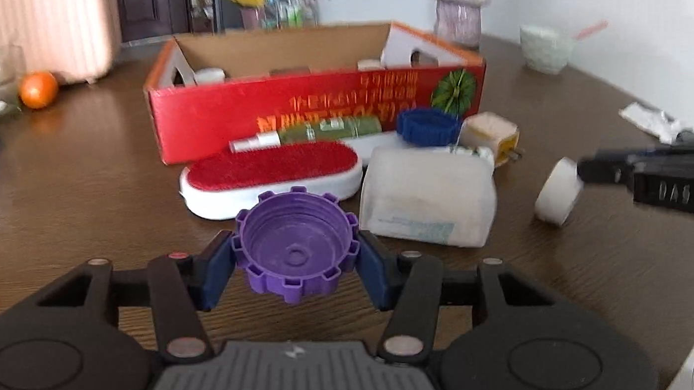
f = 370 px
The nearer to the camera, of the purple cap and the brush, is the purple cap.
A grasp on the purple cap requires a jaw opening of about 4.6 cm.
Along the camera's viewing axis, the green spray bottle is 30.4 cm out.
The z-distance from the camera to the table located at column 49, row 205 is 26.6 cm.
